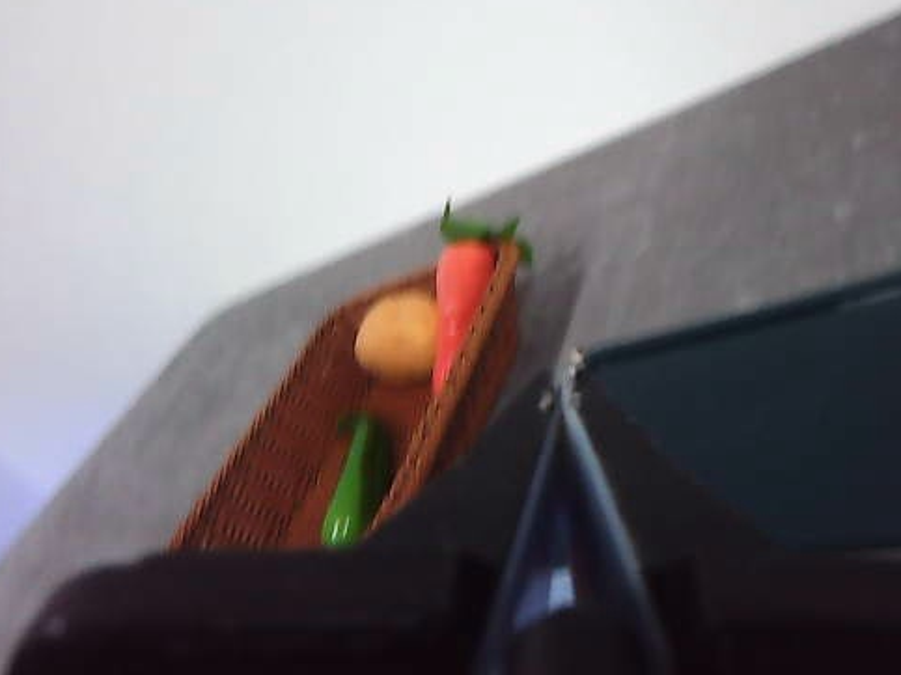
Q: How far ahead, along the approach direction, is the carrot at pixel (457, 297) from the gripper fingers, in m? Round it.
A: Estimated 0.39 metres.
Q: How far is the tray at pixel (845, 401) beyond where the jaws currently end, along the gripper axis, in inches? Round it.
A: Still 9 inches.
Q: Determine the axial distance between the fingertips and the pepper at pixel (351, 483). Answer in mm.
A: Around 290 millimetres to go.
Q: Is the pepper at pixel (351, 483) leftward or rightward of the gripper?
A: Looks like left.
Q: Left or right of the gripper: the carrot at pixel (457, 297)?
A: I'm going with left.
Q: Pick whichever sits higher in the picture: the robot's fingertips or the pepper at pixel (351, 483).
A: In the picture, the robot's fingertips appear higher than the pepper at pixel (351, 483).
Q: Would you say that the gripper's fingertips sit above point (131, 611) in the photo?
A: Yes.
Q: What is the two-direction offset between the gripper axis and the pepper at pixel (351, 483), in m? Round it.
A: To center the pepper at pixel (351, 483) on the tool axis, the gripper moves 0.12 metres to the left and 0.24 metres down.
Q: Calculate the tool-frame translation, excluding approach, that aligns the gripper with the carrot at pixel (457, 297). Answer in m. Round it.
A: The in-plane displacement from the gripper axis to the carrot at pixel (457, 297) amounts to 0.07 metres to the left and 0.17 metres down.
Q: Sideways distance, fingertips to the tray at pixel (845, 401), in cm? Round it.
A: Roughly 13 centimetres to the right for the tray at pixel (845, 401).
